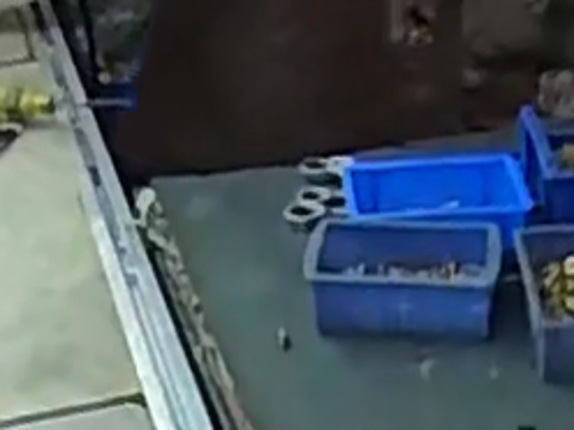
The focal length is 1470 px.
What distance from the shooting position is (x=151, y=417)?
108.1 cm

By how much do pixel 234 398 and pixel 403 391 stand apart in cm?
12.0

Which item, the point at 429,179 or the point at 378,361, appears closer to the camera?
the point at 378,361

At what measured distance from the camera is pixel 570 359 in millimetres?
1026

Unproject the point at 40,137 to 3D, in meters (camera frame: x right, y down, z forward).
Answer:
(-0.258, -0.081, 1.533)

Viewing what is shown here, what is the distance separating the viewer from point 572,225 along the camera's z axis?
45.46 inches

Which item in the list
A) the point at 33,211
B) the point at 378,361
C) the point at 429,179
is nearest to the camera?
the point at 378,361

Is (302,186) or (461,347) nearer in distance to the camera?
(461,347)

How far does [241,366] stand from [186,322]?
103 millimetres

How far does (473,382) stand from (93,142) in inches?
23.60

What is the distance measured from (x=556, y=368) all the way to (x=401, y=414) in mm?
113

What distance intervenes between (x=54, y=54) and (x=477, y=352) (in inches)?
33.80

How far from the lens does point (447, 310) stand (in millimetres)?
1102

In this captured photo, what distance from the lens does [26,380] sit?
1130 millimetres

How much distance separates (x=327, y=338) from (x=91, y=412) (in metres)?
0.183

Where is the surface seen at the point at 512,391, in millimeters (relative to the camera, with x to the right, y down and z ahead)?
(157, 123, 1037)

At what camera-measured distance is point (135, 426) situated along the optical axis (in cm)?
106.8

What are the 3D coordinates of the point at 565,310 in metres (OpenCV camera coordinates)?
(0.204, 0.070, 1.091)

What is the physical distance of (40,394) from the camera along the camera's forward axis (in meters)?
1.120

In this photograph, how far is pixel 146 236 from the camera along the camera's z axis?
1.321m

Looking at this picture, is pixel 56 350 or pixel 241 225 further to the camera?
pixel 241 225

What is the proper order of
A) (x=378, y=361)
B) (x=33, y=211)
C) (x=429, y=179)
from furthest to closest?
1. (x=33, y=211)
2. (x=429, y=179)
3. (x=378, y=361)

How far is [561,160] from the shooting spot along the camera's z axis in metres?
1.278
